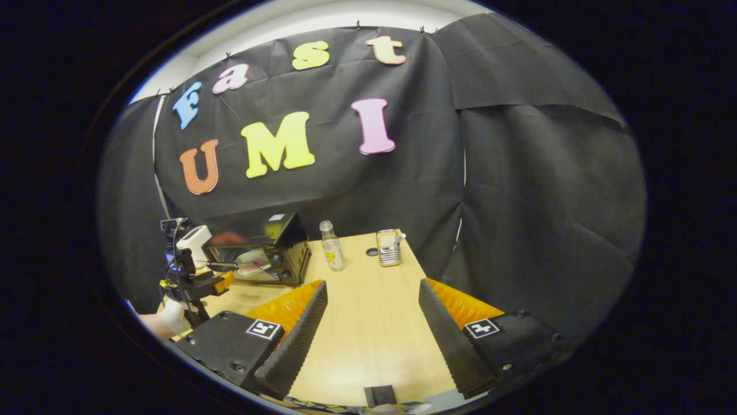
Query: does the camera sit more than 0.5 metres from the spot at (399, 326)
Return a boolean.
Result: false
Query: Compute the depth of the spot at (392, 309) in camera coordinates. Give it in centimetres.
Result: 41.2 centimetres
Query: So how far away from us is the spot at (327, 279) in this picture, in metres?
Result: 0.552 metres
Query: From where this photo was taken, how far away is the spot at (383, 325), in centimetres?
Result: 36.3 centimetres
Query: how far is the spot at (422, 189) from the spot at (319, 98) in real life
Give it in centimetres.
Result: 70.0 centimetres
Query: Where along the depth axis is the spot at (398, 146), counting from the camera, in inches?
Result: 30.9 inches
